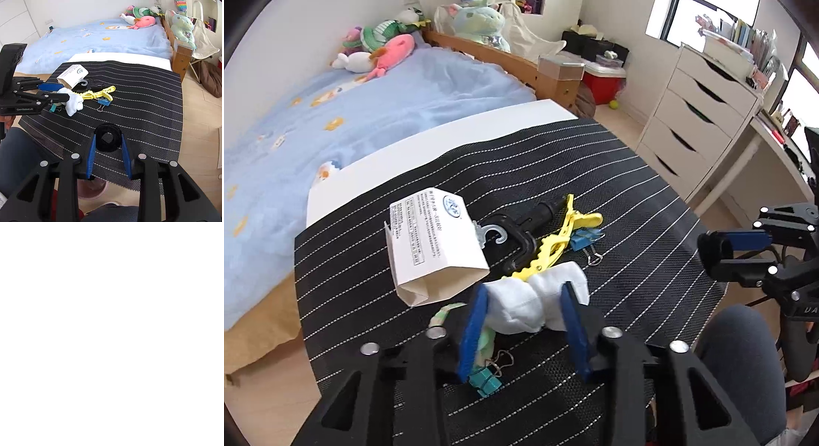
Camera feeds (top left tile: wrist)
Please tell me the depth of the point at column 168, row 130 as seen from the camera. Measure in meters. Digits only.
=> 0.170
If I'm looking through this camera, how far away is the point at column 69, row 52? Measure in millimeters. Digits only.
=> 566
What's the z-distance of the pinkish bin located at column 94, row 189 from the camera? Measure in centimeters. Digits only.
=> 46.3
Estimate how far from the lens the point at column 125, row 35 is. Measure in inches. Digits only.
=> 25.3
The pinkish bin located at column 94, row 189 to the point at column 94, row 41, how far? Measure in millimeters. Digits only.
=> 964
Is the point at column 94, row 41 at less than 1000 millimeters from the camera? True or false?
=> True
